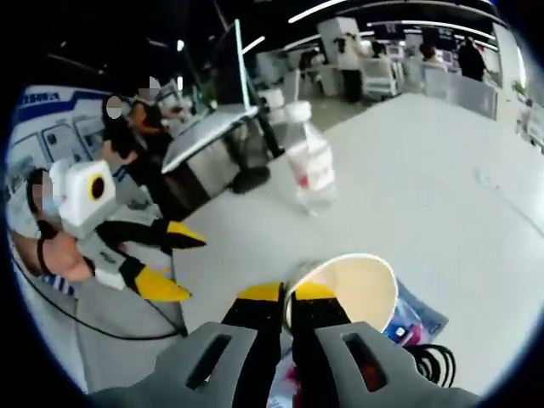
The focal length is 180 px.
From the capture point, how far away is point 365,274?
0.11m

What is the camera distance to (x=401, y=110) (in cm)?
49.6

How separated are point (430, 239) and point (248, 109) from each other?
0.43 metres

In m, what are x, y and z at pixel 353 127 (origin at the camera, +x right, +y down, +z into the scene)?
(0.218, -0.215, 0.485)

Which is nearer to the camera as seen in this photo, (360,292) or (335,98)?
(360,292)

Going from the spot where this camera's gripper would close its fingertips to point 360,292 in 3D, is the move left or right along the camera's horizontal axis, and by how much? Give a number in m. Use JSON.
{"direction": "right", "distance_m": 0.048}

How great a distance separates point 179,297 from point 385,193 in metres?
0.32

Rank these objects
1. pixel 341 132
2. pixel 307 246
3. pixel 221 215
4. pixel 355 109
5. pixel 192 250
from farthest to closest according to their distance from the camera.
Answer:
pixel 355 109 → pixel 341 132 → pixel 221 215 → pixel 192 250 → pixel 307 246

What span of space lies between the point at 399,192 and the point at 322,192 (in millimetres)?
147

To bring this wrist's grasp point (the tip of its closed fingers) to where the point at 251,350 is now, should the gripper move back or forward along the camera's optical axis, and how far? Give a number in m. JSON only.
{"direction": "back", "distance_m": 0.084}

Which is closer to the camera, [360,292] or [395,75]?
[360,292]

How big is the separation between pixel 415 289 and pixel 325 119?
280.6 centimetres

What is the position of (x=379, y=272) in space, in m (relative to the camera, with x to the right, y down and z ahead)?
(0.068, 0.050, 0.103)

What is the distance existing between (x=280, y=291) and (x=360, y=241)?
0.17 meters

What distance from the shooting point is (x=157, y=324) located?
19.7 cm

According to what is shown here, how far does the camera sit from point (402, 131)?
1.295ft

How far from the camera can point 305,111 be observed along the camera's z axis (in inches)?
7.36

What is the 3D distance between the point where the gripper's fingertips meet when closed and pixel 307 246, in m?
0.13

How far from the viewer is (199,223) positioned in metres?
0.38

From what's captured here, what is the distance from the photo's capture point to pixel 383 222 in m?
0.24

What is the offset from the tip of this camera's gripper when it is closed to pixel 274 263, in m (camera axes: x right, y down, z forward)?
(-0.020, 0.038, 0.120)

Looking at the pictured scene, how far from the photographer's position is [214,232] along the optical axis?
338 mm

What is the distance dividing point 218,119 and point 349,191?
0.37 metres

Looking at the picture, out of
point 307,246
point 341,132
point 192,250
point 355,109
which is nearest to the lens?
point 307,246

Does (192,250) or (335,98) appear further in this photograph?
(335,98)

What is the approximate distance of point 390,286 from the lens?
0.10 meters

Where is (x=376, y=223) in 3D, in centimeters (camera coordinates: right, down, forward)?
(14.1, 3.6, 24.0)
